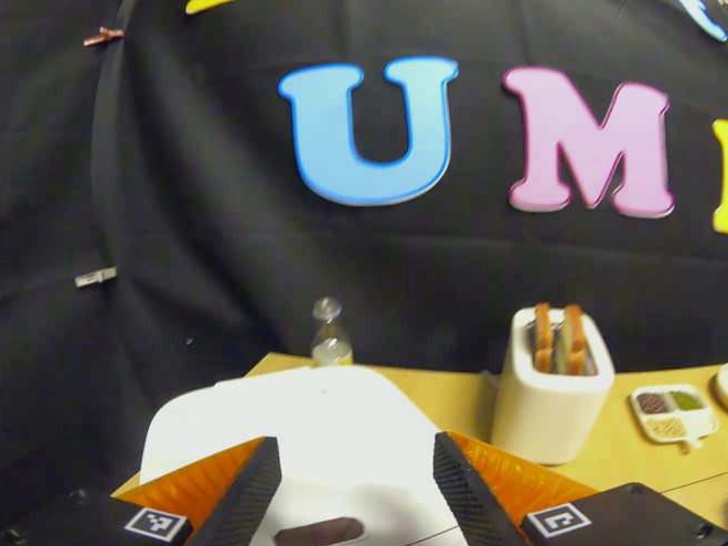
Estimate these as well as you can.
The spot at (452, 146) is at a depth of 0.556 m.
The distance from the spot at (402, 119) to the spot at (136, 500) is 0.639 m.
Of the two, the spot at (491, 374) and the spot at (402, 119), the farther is the spot at (491, 374).
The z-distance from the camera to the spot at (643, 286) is 0.542 m.
